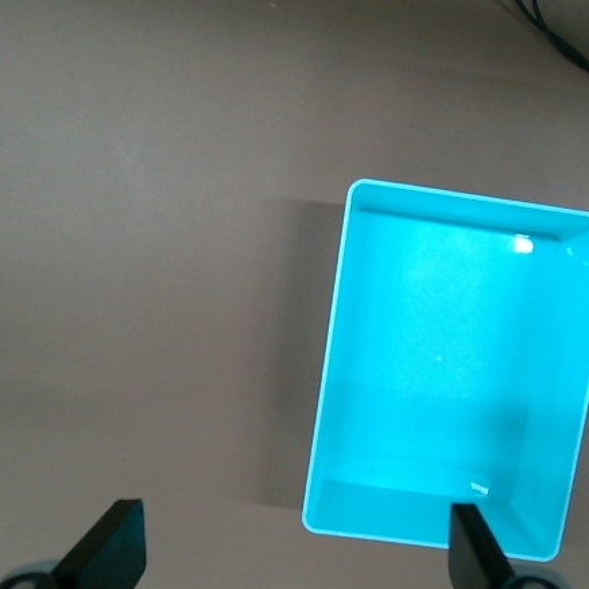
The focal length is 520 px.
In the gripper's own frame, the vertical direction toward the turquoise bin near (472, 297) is up.
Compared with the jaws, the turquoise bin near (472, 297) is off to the right.
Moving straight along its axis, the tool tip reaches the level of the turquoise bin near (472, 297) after 39.8 cm.
